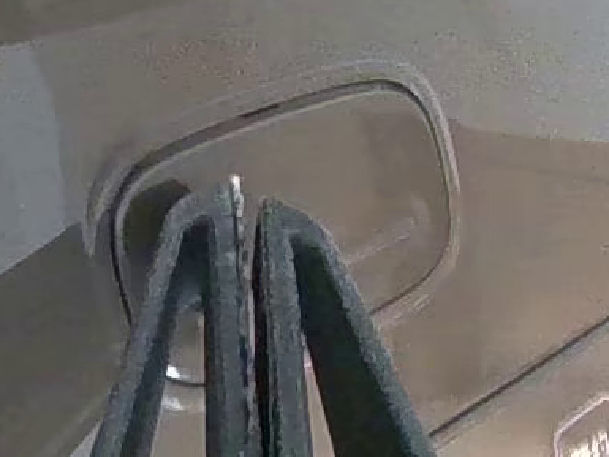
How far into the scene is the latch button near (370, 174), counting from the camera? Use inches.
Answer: It's roughly 6.4 inches from the lens.
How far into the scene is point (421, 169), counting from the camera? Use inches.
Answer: It's roughly 6.8 inches from the lens.
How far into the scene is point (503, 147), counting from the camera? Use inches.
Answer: It's roughly 7.3 inches from the lens.
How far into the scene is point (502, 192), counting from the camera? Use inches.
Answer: It's roughly 7.4 inches from the lens.
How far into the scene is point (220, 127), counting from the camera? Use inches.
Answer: It's roughly 5.7 inches from the lens.
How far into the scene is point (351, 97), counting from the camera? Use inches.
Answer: It's roughly 6.3 inches from the lens.
